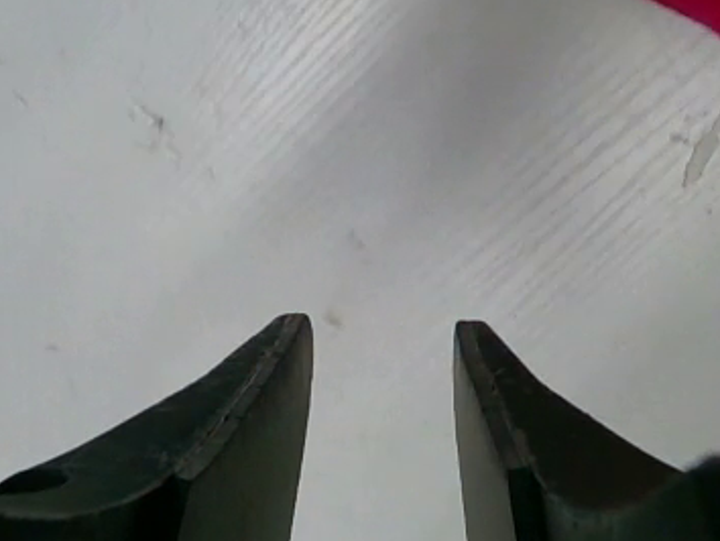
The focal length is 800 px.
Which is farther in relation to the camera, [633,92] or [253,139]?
[253,139]

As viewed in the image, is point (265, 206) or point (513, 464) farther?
point (265, 206)

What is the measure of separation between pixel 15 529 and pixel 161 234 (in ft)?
0.74

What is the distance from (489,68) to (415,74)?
0.02 metres

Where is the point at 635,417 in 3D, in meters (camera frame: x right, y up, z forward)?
(0.096, -0.051, 0.272)

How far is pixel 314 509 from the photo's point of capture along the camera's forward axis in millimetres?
305

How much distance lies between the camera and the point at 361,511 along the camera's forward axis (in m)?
0.30

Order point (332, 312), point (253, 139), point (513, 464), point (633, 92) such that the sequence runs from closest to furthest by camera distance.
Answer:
1. point (513, 464)
2. point (633, 92)
3. point (253, 139)
4. point (332, 312)

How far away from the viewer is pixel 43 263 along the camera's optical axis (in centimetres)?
27.6

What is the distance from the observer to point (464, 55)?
23.0cm

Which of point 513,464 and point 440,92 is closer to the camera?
point 513,464

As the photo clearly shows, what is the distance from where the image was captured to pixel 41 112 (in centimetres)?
25.3

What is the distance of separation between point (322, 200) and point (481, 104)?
0.06 metres

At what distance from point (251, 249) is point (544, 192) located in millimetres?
96

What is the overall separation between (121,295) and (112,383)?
3.6 cm

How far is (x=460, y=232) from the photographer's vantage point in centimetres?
25.2

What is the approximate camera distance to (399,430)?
11.26 inches

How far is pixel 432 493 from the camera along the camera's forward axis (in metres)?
0.30

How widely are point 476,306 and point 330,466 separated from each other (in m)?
0.09

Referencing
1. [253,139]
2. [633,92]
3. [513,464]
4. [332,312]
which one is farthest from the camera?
[332,312]

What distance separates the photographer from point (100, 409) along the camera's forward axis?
0.978 ft

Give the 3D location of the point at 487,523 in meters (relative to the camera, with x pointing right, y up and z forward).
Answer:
(0.017, -0.033, 0.105)

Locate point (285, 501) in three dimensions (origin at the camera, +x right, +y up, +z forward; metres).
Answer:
(-0.012, -0.039, 0.136)
